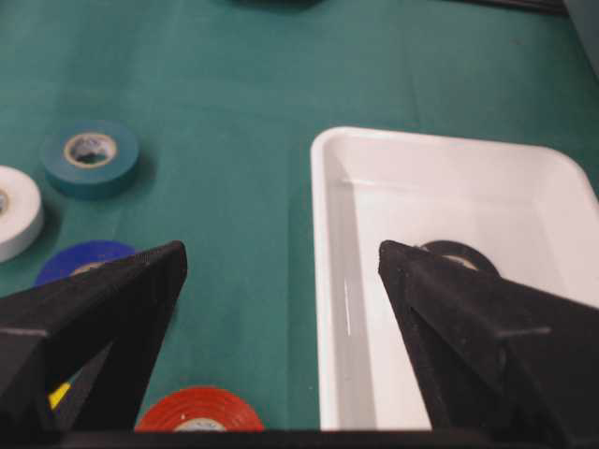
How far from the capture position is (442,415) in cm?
11.8

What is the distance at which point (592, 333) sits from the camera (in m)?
0.085

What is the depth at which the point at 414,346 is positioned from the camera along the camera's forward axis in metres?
0.135

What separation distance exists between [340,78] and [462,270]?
488 millimetres

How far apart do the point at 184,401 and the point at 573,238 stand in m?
0.314

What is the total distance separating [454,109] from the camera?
0.575 meters

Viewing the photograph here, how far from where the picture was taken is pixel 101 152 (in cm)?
45.9

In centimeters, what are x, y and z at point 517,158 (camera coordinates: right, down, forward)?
(17.7, -6.0, 48.8)

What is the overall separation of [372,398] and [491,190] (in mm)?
220

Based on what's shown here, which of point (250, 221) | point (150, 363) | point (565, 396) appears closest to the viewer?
point (565, 396)

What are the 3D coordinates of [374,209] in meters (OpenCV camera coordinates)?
(0.061, -0.019, 0.475)

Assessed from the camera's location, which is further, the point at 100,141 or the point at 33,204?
the point at 100,141

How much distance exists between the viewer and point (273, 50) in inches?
23.36

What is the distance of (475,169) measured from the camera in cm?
49.1

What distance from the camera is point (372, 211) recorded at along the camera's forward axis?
1.551 feet

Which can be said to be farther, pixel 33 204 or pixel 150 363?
pixel 33 204

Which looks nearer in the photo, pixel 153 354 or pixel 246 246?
pixel 153 354

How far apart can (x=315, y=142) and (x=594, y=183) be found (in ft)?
0.859

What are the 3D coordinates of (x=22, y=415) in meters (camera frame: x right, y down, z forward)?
(-0.036, 0.024, 0.080)

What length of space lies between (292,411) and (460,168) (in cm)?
24.4

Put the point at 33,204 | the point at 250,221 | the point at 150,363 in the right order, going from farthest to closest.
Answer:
the point at 250,221 → the point at 33,204 → the point at 150,363

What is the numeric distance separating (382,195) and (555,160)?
0.465ft

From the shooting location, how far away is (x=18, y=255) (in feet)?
1.315
